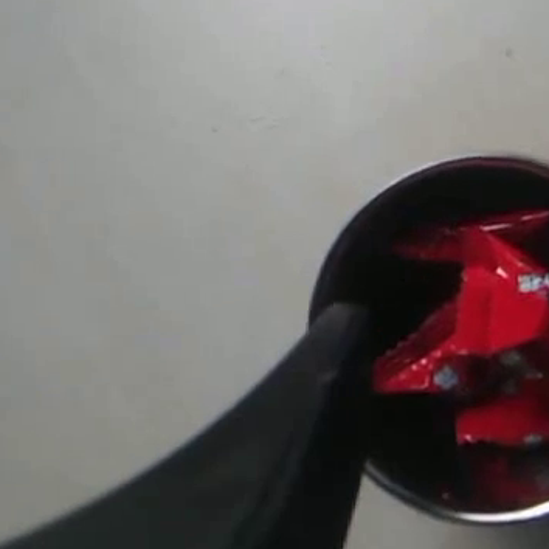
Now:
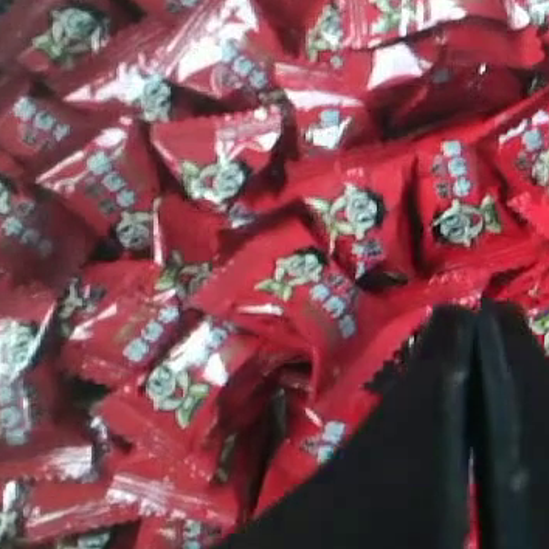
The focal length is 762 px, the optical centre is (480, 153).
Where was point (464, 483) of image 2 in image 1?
on the gripper
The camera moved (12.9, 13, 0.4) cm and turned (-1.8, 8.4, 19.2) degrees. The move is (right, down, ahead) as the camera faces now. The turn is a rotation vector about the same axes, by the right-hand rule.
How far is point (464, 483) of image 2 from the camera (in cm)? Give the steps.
Match in image 1: it moves with the camera, so can't triangulate
Depth ≈ 7.2 cm
